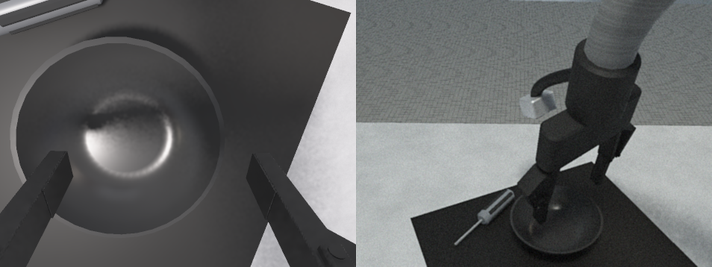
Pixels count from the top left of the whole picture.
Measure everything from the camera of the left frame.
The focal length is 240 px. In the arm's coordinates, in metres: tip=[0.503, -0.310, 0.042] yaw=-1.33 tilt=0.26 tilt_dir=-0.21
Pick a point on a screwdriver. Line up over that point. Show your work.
Screwdriver: at (32, 1)
Going straight down, the gripper lands at: (152, 137)
Error right in the picture ≈ -0.063 m
Error up in the picture ≈ 0.079 m
Picture right, in the arm's axes = (cos(yaw), sin(yaw)) = (cos(-1.33), sin(-1.33)) = (0.238, -0.971)
Picture up, in the arm's axes = (-sin(yaw), cos(yaw)) = (0.971, 0.238)
Move = error right * picture right + error up * picture up = -0.063 * (0.238, -0.971) + 0.079 * (0.971, 0.238) = (0.062, 0.080) m
Target = tip + move = (0.503, -0.310) + (0.062, 0.080) = (0.565, -0.230) m
Length of the move = sqrt(0.062^2 + 0.080^2) = 0.101 m
Lined up already (within 0.02 m)? 0.101 >= 0.02, so no
